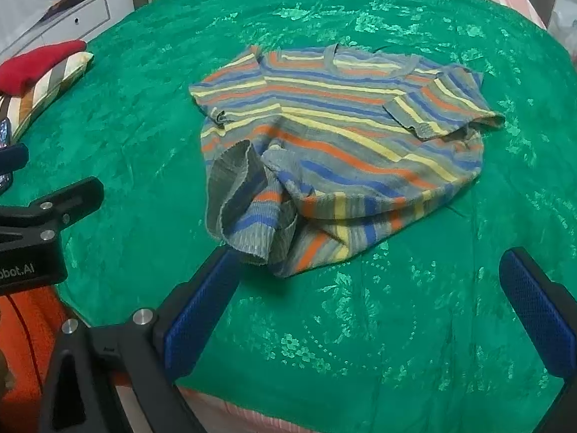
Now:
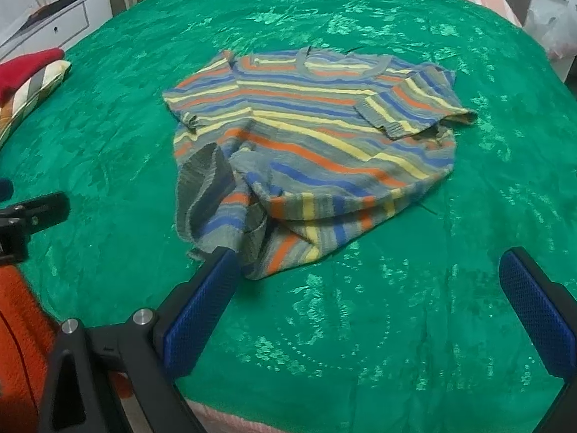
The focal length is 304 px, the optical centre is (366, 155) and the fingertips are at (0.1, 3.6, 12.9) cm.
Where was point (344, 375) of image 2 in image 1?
[368, 374]
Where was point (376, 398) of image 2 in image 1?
[397, 398]
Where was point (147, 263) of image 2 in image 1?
[172, 259]
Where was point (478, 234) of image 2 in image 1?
[503, 238]
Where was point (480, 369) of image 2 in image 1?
[500, 371]
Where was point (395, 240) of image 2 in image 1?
[423, 242]
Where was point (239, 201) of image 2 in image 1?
[271, 199]
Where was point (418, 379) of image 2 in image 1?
[440, 379]
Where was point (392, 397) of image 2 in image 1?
[413, 397]
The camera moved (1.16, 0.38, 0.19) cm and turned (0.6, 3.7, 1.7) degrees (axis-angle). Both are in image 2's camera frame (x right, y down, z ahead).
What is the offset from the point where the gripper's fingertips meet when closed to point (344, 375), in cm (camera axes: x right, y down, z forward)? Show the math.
In image 1: (368, 374)
Lens distortion: too large to triangulate
Depth ≈ 18.6 cm
Right of the camera ≈ -1.7 cm
Down from the camera ≈ 16.6 cm
Offset = (right, down, depth) - fingertips = (-1.7, 16.6, 18.6) - (0.1, 3.6, 12.9) = (-1.8, 13.0, 5.7) cm
Would the fingertips close on that exact spot? no
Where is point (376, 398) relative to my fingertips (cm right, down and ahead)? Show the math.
In image 1: (397, 398)
Lens distortion: too large to triangulate
Depth ≈ 17.3 cm
Right of the camera ≈ 0.7 cm
Down from the camera ≈ 18.1 cm
Offset = (right, down, depth) - fingertips = (0.7, 18.1, 17.3) - (0.1, 3.6, 12.9) = (0.6, 14.5, 4.4) cm
Would the fingertips close on that exact spot? no
